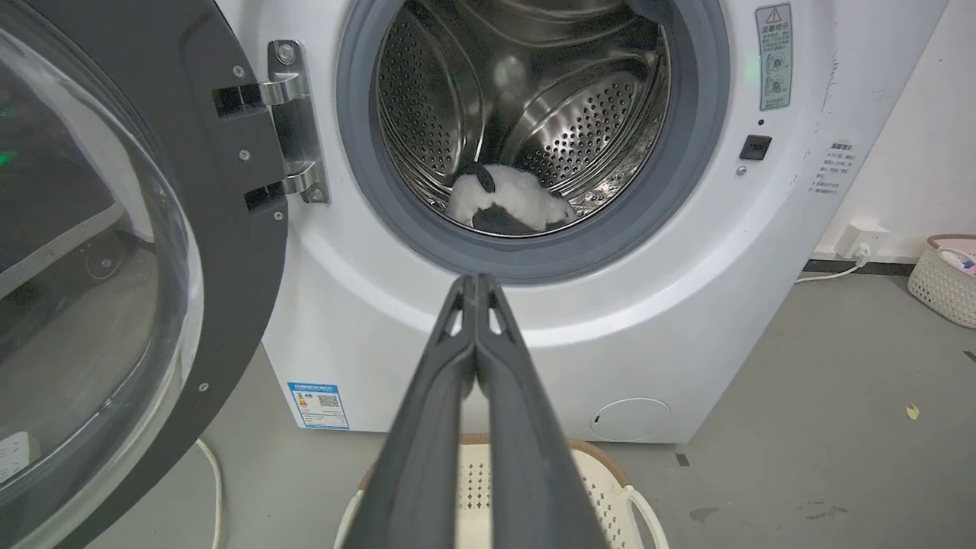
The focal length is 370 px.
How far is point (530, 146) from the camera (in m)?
0.702
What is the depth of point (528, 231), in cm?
52.3
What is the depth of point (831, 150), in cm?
31.1
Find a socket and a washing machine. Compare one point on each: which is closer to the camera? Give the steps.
Socket: pixel (865, 233), depth ≈ 93.0 cm
Washing machine: pixel (259, 130), depth ≈ 27.9 cm
Compare the depths: 27.9 < 93.0
Answer: washing machine
